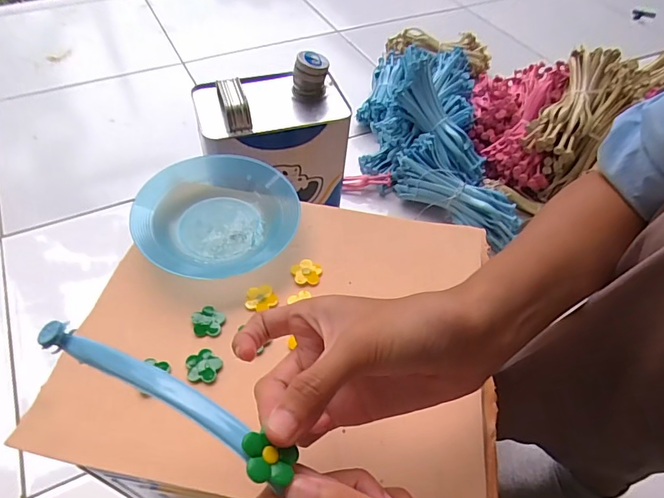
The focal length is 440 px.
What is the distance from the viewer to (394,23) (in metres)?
1.220

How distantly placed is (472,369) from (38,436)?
248 millimetres

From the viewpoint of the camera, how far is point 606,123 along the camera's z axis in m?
0.669

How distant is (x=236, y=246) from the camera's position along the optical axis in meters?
0.349

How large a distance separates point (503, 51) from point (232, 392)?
1472mm

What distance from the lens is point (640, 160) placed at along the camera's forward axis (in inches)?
11.21

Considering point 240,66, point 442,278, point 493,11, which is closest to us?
point 442,278

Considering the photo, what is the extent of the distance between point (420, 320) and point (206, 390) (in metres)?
0.158

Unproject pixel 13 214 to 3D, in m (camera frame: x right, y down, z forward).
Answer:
(-0.868, -0.093, 1.156)

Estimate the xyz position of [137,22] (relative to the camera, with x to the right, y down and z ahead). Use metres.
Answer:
(-0.469, -0.544, 1.066)

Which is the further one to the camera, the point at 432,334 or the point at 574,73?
the point at 574,73

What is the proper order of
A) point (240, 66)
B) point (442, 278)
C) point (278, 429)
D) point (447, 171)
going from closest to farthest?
point (278, 429) < point (442, 278) < point (447, 171) < point (240, 66)

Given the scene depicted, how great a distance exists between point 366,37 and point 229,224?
96.1 centimetres

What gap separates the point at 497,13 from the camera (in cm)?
133.2

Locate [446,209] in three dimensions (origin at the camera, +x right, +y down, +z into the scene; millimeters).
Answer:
(173, -59, 689)

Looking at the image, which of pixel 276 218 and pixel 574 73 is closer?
pixel 276 218

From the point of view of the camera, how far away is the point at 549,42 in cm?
148.8

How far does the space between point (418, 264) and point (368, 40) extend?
0.981 metres

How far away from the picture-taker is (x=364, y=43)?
117.0 cm

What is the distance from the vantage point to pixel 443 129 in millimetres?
702

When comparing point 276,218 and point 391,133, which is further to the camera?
point 391,133

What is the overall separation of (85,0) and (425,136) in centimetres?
93.8

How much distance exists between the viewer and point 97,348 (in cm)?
19.4
